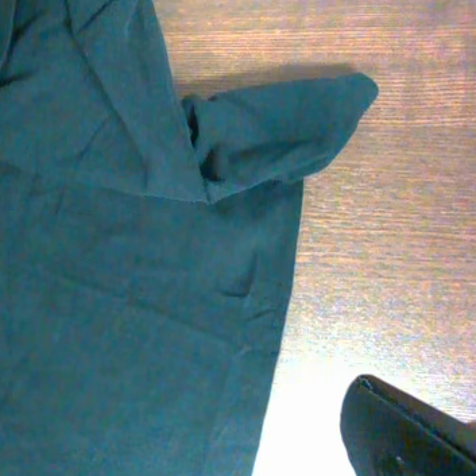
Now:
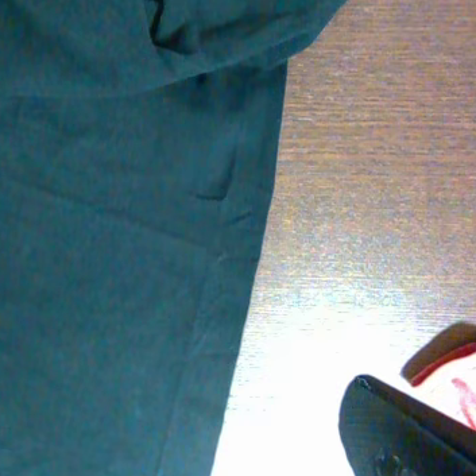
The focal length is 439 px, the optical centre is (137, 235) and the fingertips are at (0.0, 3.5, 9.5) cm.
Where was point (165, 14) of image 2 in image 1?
[198, 141]
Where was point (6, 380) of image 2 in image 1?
[27, 467]
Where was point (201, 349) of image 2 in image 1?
[222, 441]
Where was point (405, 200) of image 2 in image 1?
[413, 302]
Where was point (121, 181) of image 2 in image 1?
[151, 276]
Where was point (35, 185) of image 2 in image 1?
[70, 276]
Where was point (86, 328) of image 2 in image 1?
[111, 416]
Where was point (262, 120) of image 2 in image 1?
[281, 226]
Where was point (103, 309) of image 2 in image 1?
[127, 397]
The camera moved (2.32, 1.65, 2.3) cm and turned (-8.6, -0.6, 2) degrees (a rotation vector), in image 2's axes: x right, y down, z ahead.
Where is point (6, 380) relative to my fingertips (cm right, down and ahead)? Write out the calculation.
In image 1: (27, 467)
Lens distortion: small
Without the rotation = (27, 467) rotated by (8.6, 0.6, -2) degrees = (45, 391)
Parallax in x = 45 − 6 = 39 px
Pixels from centre = 45 − 137 = -92 px
Depth = (focal length × move right − pixels from centre × move ahead) ÷ parallax = (439 × 2.32 − (-92) × 2.3) ÷ 39 = (1018.48 − (-211.6)) ÷ 39 = 1230.08 ÷ 39 = 31.5 cm
Right of the camera = (x − centre x) × depth ÷ focal length = (6 − 137) × 31.5 ÷ 439 = -9.4 cm
Down from the camera = (y − centre y) × depth ÷ focal length = (380 − 235) × 31.5 ÷ 439 = 10.4 cm
Offset = (right, down, depth) − fingertips = (-9.4, 10.4, 31.5) − (0.0, 3.5, 9.5) = (-9.4, 6.9, 22.0) cm
Between the fingers? no
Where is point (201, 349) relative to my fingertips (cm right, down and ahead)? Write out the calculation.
In image 1: (222, 441)
Lens distortion: small
Without the rotation = (222, 441) rotated by (8.6, 0.6, -2) degrees = (228, 363)
Parallax in x = 228 − 201 = 27 px
Pixels from centre = 228 − 137 = 91 px
Depth = (focal length × move right − pixels from centre × move ahead) ÷ parallax = (439 × 2.32 − 91 × 2.3) ÷ 27 = (1018.48 − 209.3) ÷ 27 = 809.18 ÷ 27 = 30.0 cm
Right of the camera = (x − centre x) × depth ÷ focal length = (201 − 137) × 30.0 ÷ 439 = 4.4 cm
Down from the camera = (y − centre y) × depth ÷ focal length = (349 − 235) × 30.0 ÷ 439 = 7.8 cm
Offset = (right, down, depth) − fingertips = (4.4, 7.8, 30.0) − (0.0, 3.5, 9.5) = (4.4, 4.3, 20.5) cm
Between the fingers? no
